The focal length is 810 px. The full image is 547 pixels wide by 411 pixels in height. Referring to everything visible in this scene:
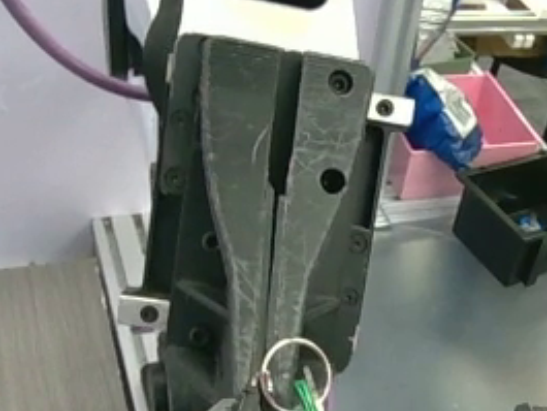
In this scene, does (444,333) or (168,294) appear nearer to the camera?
(168,294)

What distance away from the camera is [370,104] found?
0.881 feet

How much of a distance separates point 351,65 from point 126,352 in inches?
20.94

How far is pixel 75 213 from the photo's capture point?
2.829 feet

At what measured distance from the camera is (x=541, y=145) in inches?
36.65

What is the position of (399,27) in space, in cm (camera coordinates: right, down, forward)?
(12.3, -17.1, 80.4)

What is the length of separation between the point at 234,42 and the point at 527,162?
706 mm

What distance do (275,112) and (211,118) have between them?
0.020 metres

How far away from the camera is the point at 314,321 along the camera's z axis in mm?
256

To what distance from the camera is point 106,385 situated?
70.4cm

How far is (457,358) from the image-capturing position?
0.752m

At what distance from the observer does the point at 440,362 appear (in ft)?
2.445

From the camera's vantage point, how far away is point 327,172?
0.791 ft

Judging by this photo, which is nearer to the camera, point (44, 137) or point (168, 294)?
point (168, 294)

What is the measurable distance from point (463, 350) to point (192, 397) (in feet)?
1.859

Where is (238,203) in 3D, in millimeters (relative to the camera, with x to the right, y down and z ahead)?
(-9, 0, 228)

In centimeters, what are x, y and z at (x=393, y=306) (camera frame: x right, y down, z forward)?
(11.9, 10.1, 80.1)

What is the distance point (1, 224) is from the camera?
2.749ft

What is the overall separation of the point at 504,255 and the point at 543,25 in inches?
26.33

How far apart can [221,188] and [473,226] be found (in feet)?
2.196
